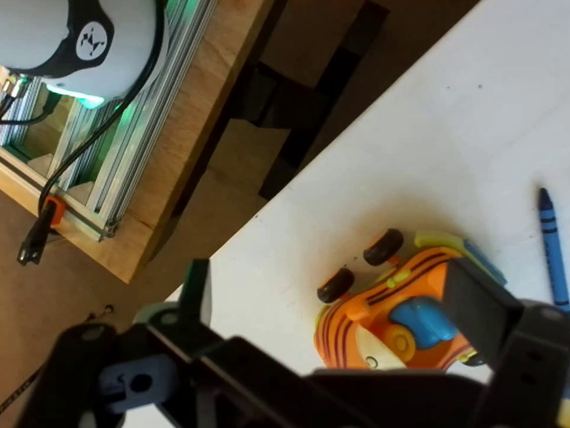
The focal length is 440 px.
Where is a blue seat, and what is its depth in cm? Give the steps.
Location: (423, 322)
Edges: (408, 299), (436, 344)
Apparent span = √((436 - 408)² + (344 - 299)²) = 53 px
Real span ≈ 3.0 cm
Depth = focal length × real span / apparent span = 440 × 3.0 / 53 = 24.9 cm
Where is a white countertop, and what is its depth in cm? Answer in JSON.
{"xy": [471, 137], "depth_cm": 26.4}
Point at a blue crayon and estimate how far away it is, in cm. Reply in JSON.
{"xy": [554, 252], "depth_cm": 25.8}
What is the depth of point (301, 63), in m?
1.14
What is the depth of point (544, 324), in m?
0.11
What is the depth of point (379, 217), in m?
0.29
